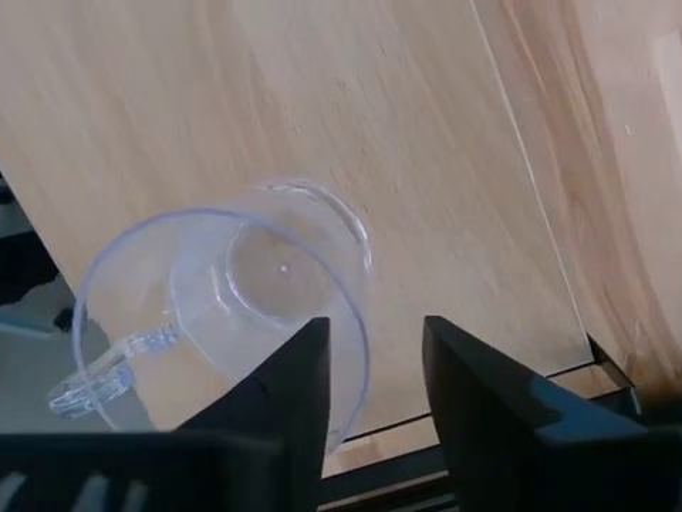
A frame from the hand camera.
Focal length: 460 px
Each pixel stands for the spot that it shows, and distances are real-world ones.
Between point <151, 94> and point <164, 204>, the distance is 4.3 centimetres.
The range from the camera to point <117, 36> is 17.4 centimetres.
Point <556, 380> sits 18.8 centimetres from the camera.
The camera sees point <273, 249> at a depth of 18.8 centimetres.
